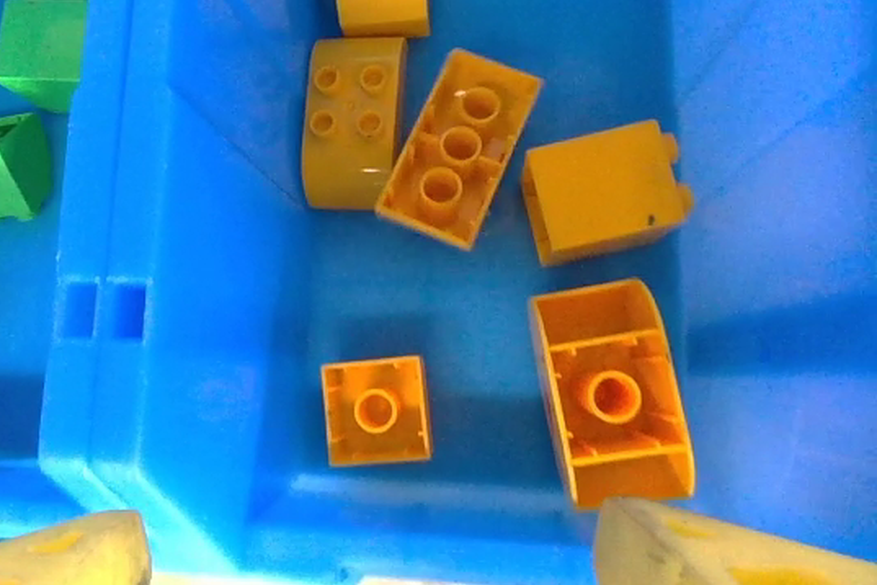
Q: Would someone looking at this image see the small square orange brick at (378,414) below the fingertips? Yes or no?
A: no
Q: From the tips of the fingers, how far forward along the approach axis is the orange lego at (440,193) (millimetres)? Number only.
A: 134
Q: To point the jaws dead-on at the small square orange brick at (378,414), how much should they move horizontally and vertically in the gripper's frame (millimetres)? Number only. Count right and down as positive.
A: [4, 50]
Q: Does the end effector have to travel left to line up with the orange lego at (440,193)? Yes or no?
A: no
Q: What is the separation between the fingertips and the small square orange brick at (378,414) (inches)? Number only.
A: 4
